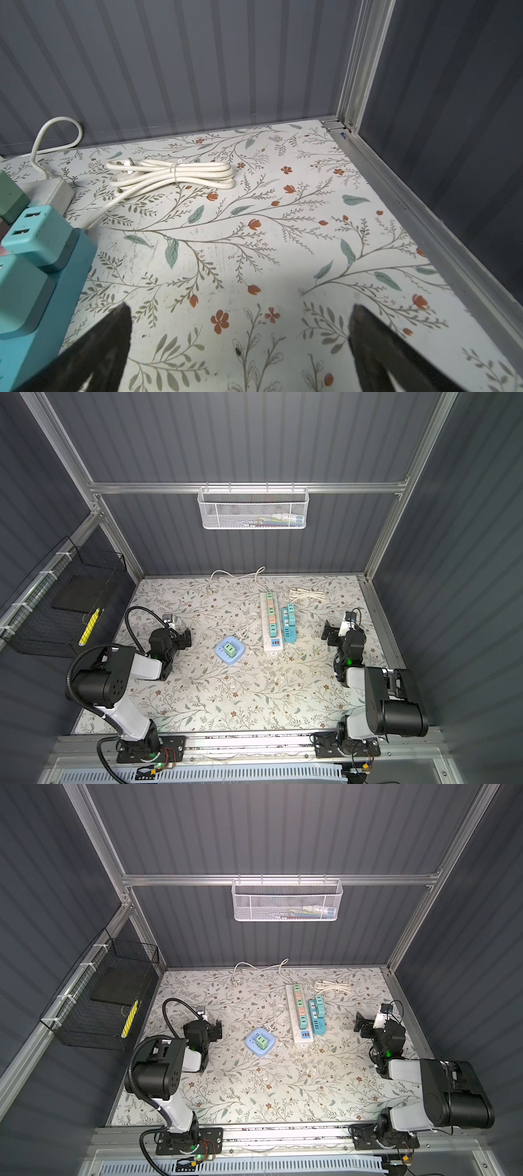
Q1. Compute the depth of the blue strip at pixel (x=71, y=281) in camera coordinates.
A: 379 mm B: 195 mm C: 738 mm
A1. B

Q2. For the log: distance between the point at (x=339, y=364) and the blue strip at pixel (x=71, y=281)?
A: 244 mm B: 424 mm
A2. A

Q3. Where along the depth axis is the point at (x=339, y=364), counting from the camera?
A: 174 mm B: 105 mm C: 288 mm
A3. A

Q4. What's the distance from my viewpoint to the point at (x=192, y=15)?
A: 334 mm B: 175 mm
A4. A

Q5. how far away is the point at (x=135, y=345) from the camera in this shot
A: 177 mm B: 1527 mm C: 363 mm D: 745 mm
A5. A

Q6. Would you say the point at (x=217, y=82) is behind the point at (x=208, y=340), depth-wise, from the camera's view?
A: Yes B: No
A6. A

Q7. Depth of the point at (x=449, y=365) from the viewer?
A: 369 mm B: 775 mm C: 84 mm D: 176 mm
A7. D

